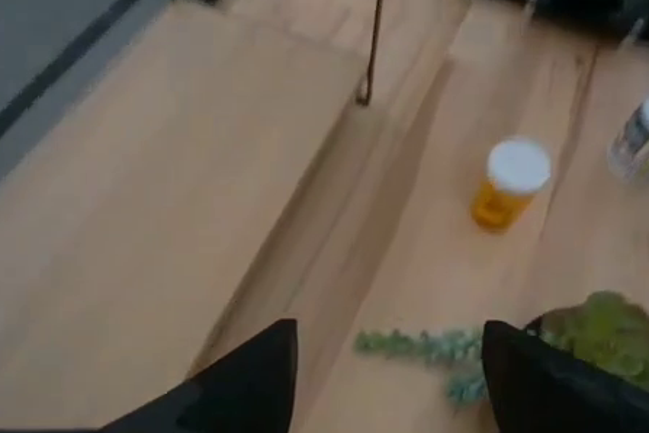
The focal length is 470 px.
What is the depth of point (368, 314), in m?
0.357
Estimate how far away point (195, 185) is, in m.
0.345
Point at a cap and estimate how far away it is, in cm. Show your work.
Location: (519, 159)
Endpoints: (488, 166), (549, 166)
Span in the image = 549 − 488 = 61 px
Real span ≈ 4.5 cm
Distance = focal length × real span / span in the image = 470 × 4.5 / 61 = 34.7 cm
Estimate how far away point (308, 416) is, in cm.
32.5
